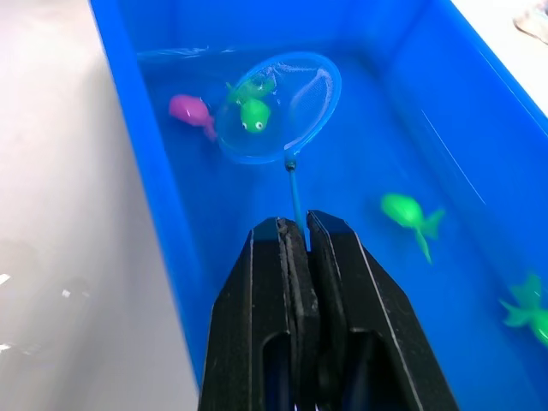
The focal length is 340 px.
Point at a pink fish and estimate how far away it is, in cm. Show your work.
Position in the image: (189, 109)
Edges: (172, 98), (213, 124)
Span in pixels = √((213 − 172)² + (124 − 98)²) = 49 px
Real span ≈ 2.7 cm
Depth = focal length × real span ÷ span in pixels = 340 × 2.7 ÷ 49 = 18.7 cm
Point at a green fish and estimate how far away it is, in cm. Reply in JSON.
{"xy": [402, 209], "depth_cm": 18.7}
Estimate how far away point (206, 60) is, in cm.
22.2
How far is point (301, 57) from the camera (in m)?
0.177
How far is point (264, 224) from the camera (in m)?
0.081
